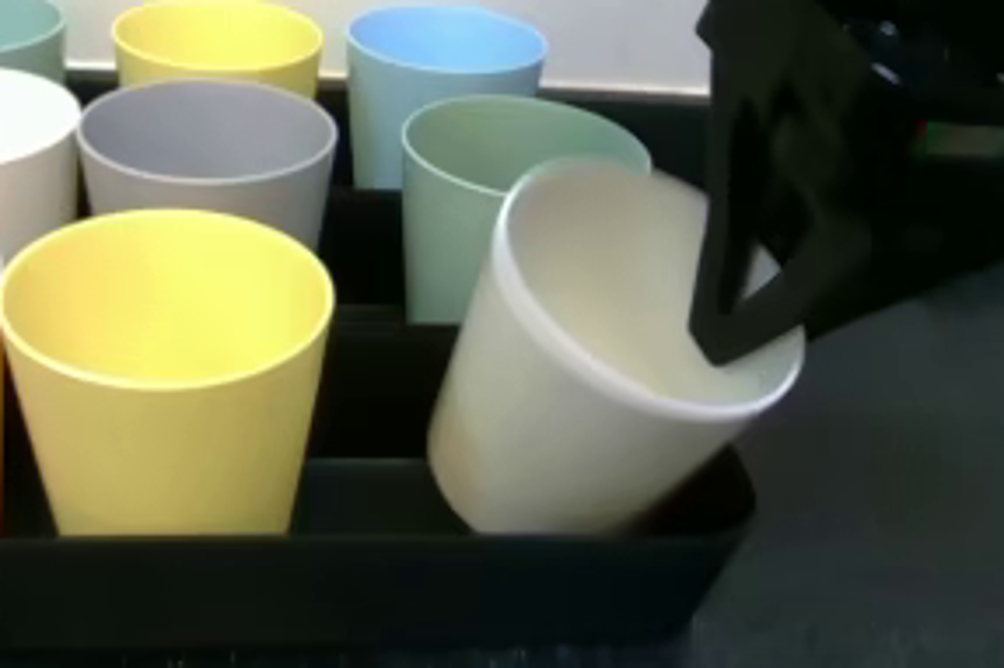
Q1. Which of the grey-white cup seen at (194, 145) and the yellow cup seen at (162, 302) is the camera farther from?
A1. Looks like the grey-white cup.

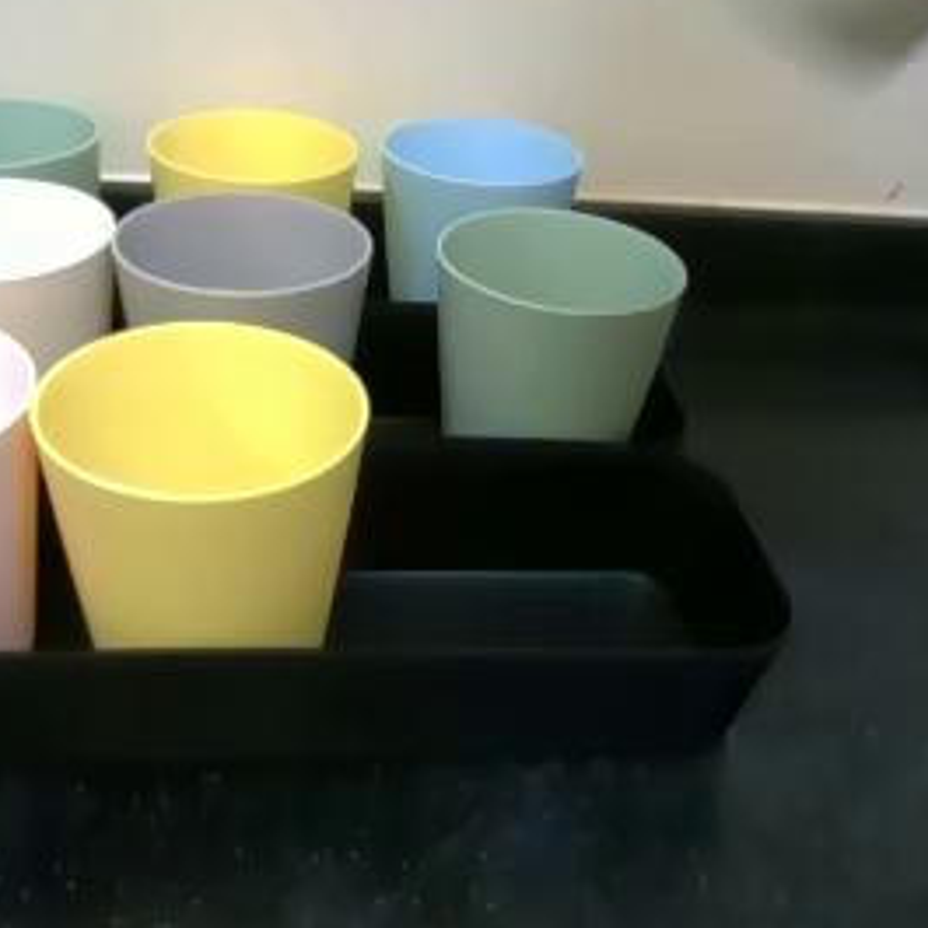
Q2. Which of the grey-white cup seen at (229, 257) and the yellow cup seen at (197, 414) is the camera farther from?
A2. Looks like the grey-white cup.

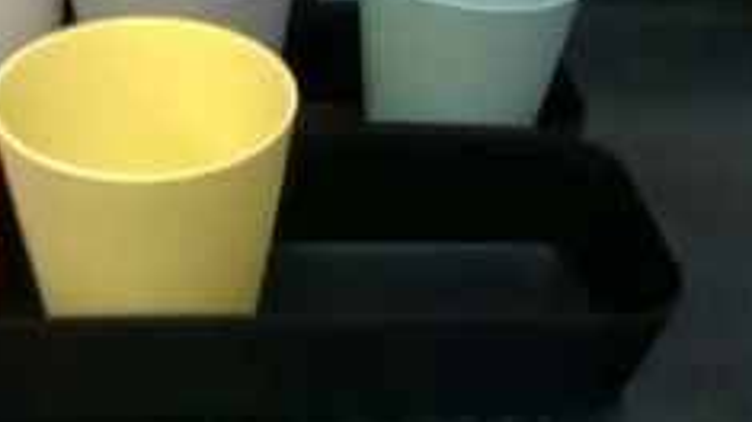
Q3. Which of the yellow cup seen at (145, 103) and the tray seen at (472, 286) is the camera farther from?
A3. Looks like the tray.

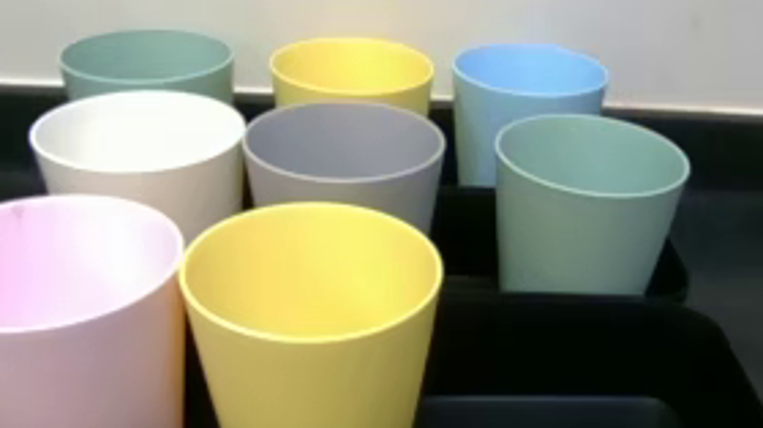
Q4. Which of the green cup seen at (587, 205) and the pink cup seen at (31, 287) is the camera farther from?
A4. Looks like the green cup.

